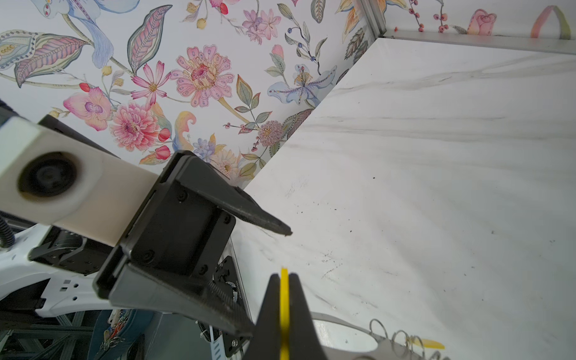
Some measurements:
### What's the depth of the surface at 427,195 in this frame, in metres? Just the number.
0.366

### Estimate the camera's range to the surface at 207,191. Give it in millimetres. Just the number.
132

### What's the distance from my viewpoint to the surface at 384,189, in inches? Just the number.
16.3

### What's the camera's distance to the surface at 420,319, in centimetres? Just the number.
30.8

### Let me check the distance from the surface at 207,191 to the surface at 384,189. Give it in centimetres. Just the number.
36.8

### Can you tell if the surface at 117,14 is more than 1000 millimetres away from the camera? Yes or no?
no

